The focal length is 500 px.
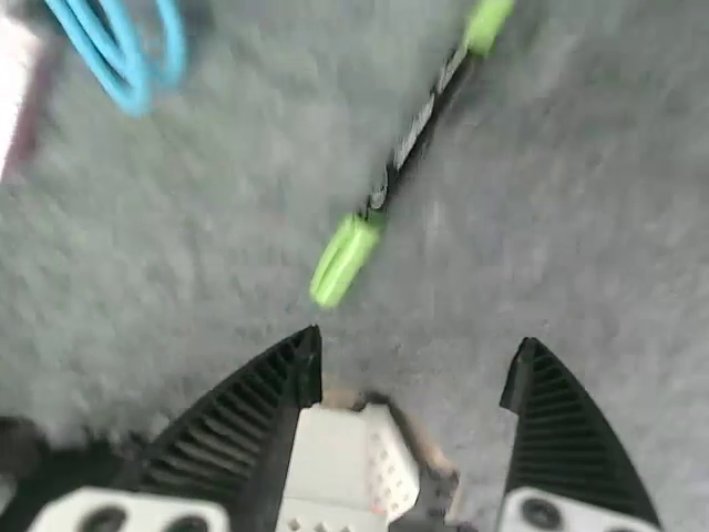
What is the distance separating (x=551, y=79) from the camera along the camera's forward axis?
6.82 inches

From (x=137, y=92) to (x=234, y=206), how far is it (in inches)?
2.01

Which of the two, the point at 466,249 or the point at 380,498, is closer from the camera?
the point at 466,249

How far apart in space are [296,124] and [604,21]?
0.109 meters

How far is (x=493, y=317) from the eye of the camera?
0.707ft

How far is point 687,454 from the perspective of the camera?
9.87 inches

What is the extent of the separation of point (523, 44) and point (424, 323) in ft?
0.374

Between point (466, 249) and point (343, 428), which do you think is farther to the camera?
point (343, 428)

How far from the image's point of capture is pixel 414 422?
0.242 m

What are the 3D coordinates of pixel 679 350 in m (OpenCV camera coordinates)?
(0.139, 0.037, 0.221)

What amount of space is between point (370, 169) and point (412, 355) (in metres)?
0.087

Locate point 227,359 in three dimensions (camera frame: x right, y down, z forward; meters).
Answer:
(-0.064, 0.043, 0.231)

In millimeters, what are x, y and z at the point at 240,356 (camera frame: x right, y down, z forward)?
(-57, 41, 230)

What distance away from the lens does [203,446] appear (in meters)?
0.089

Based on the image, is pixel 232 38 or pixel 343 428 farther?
pixel 343 428

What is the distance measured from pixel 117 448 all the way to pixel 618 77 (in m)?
0.271

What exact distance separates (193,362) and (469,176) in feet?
0.489

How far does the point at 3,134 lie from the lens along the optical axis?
0.171 metres

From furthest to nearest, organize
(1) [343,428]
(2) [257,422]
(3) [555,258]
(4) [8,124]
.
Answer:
(1) [343,428] > (3) [555,258] > (4) [8,124] > (2) [257,422]

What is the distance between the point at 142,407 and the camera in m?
0.245

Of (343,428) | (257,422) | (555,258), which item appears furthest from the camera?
(343,428)

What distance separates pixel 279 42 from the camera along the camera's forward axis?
0.171m

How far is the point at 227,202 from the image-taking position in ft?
0.642
